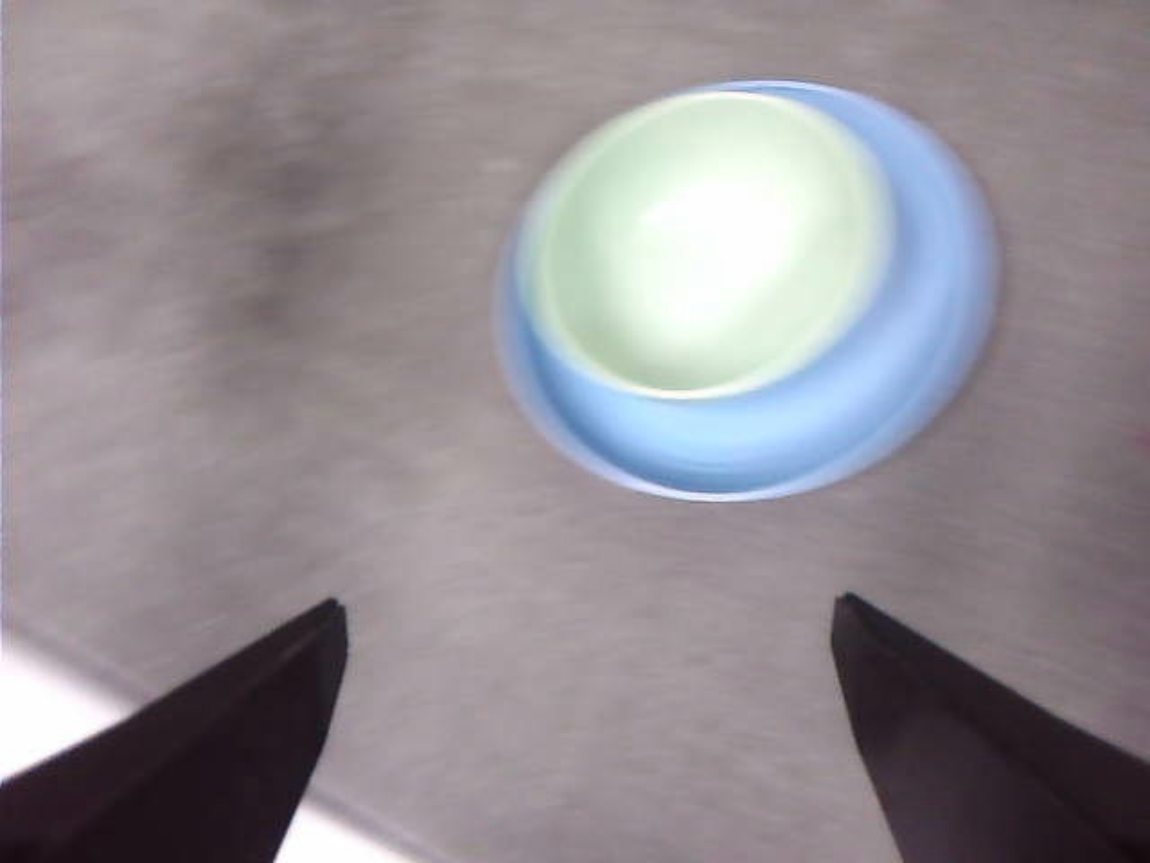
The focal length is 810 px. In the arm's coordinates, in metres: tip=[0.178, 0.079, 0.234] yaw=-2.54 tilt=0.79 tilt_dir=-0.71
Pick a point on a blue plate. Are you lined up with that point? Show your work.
Blue plate: at (793, 435)
Where the gripper would land, going straight down: (727, 710)
Offset right in the picture ≈ 0.034 m
Offset up in the picture ≈ 0.109 m
Picture right, in the arm's axes = (cos(yaw), sin(yaw)) = (cos(-2.54), sin(-2.54)) = (-0.824, -0.566)
Picture up, in the arm's axes = (-sin(yaw), cos(yaw)) = (0.566, -0.824)
Move = offset right × picture right + offset up × picture up = 0.034 × (-0.824, -0.566) + 0.109 × (0.566, -0.824) = (0.034, -0.109) m
Goal = tip + move = (0.178, 0.079) + (0.034, -0.109) = (0.212, -0.030) m
Distance to move = √(0.034² + (-0.109)²) = 0.114 m
Lined up (within 0.02 m)? 0.114 ≥ 0.02, so no
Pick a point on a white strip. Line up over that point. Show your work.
White strip: at (54, 709)
Where the gripper would land, going straight down: (727, 710)
Offset right in the picture ≈ -0.311 m
Offset up in the picture ≈ 0.001 m
Picture right, in the arm's axes = (cos(yaw), sin(yaw)) = (cos(-2.54), sin(-2.54)) = (-0.824, -0.566)
Picture up, in the arm's axes = (-sin(yaw), cos(yaw)) = (0.566, -0.824)
Move = offset right × picture right + offset up × picture up = -0.311 × (-0.824, -0.566) + 0.001 × (0.566, -0.824) = (0.257, 0.175) m
Goal = tip + move = (0.178, 0.079) + (0.257, 0.175) = (0.435, 0.254) m
Distance to move = √(0.257² + 0.175²) = 0.311 m
Lined up to begin with (within 0.02 m)? 0.311 ≥ 0.02, so no
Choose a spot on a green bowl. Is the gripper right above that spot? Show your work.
Green bowl: at (708, 232)
Where the gripper would land, going straight down: (727, 710)
Offset right in the picture ≈ 0.004 m
Offset up in the picture ≈ 0.216 m
Picture right, in the arm's axes = (cos(yaw), sin(yaw)) = (cos(-2.54), sin(-2.54)) = (-0.824, -0.566)
Picture up, in the arm's axes = (-sin(yaw), cos(yaw)) = (0.566, -0.824)
Move = offset right × picture right + offset up × picture up = 0.004 × (-0.824, -0.566) + 0.216 × (0.566, -0.824) = (0.119, -0.180) m
Goal = tip + move = (0.178, 0.079) + (0.119, -0.180) = (0.297, -0.101) m
Distance to move = √(0.119² + (-0.180)²) = 0.216 m
Lined up (within 0.02 m)? 0.216 ≥ 0.02, so no
